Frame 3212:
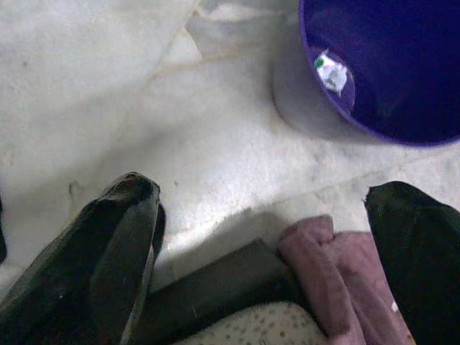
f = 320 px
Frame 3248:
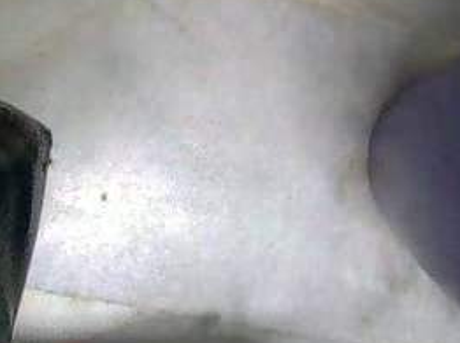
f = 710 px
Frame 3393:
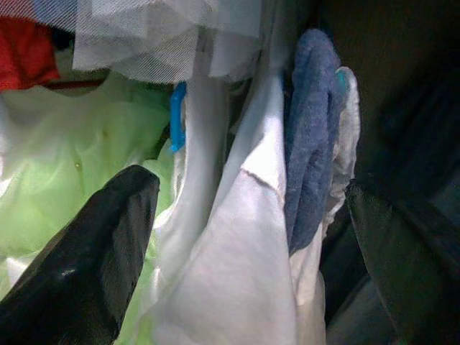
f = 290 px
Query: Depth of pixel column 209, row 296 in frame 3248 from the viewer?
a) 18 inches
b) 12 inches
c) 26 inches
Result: c
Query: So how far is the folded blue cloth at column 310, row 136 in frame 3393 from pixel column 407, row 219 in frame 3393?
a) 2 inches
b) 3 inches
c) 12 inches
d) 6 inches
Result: b
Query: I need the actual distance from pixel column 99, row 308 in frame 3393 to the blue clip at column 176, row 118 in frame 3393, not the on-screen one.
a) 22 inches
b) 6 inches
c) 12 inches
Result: b
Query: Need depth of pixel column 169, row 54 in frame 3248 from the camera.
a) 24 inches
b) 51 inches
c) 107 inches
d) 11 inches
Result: a
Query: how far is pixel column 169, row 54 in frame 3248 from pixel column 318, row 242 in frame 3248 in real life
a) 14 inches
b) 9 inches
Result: b
